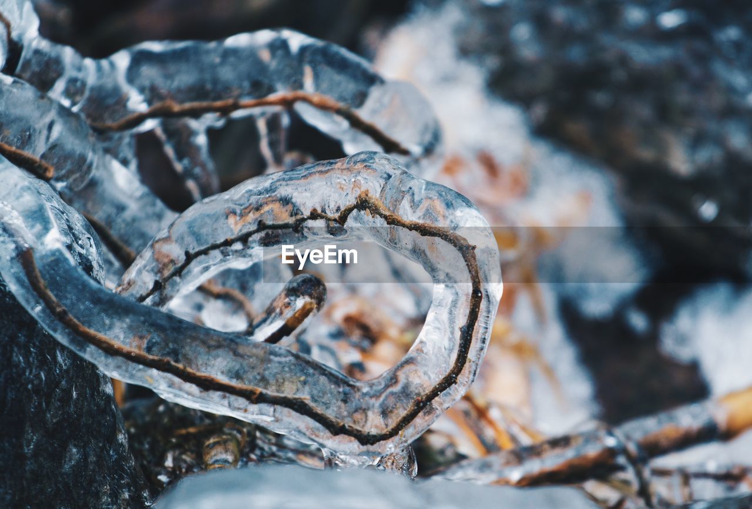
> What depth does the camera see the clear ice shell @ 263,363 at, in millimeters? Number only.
245
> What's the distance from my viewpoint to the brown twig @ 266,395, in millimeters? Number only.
242
